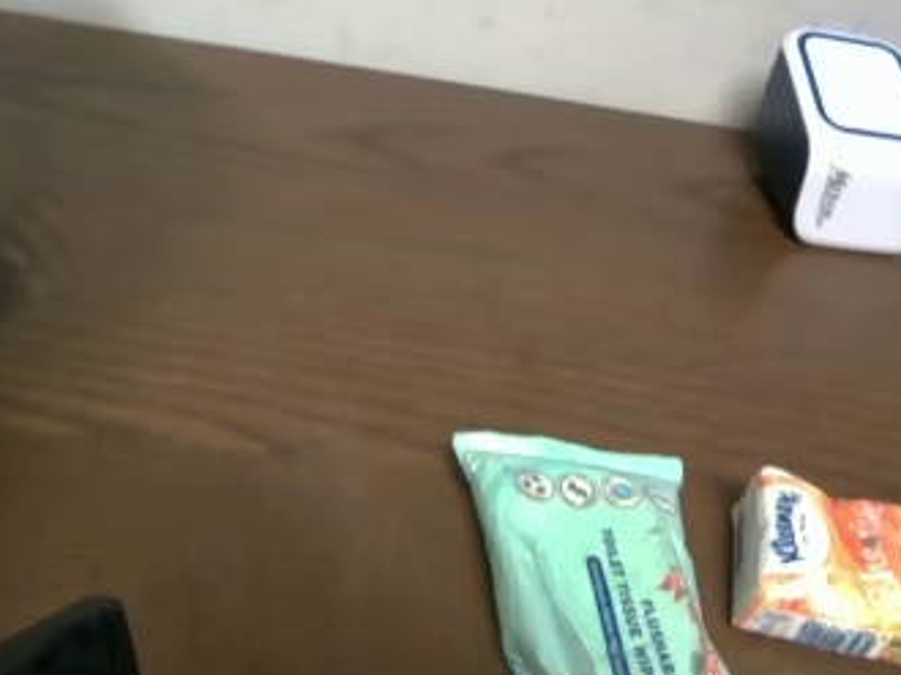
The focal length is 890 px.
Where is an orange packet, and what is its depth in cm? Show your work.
Position in the image: (847, 567)
Endpoints: (836, 650), (873, 502)
Span in pixels = sqrt((873 - 836)^2 + (650 - 502)^2) = 153 px
Actual span ≈ 5.2 cm
Distance from the camera = focal length * actual span / span in pixels = 890 * 5.2 / 153 = 30.2 cm
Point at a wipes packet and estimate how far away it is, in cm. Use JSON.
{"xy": [610, 635], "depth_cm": 25.4}
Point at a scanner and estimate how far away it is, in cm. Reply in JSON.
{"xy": [855, 143], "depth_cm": 48.7}
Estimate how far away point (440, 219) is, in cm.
46.0
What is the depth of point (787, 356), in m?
0.43
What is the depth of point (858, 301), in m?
0.48
